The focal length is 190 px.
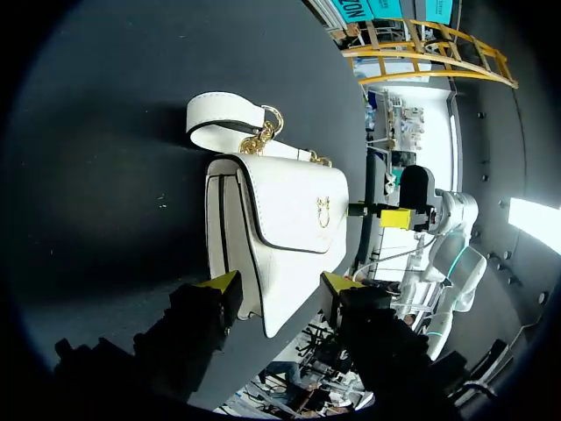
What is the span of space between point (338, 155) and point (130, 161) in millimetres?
379

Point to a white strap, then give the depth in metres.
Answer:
(223, 118), 0.096 metres

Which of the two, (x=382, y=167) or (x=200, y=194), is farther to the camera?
(x=382, y=167)

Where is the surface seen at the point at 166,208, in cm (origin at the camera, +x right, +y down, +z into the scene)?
(-7.7, -0.1, 11.0)

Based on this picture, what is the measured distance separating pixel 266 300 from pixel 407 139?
5.145 m

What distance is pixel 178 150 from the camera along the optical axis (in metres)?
0.112

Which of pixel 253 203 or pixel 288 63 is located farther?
pixel 288 63

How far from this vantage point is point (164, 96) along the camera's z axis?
9.2cm

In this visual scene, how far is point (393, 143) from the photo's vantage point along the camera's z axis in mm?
3656

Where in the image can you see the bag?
(280, 224)

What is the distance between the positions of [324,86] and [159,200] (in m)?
0.348

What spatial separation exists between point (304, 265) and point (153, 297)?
135 millimetres

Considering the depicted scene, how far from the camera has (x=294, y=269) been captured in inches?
6.04

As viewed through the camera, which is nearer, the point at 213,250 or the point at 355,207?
the point at 213,250

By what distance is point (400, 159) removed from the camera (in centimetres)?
367.8

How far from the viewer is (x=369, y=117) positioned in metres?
3.318

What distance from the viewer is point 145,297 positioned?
9.5cm

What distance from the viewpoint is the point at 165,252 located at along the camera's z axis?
11.1cm

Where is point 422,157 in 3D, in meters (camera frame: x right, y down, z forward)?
(3.570, -1.306, 3.528)
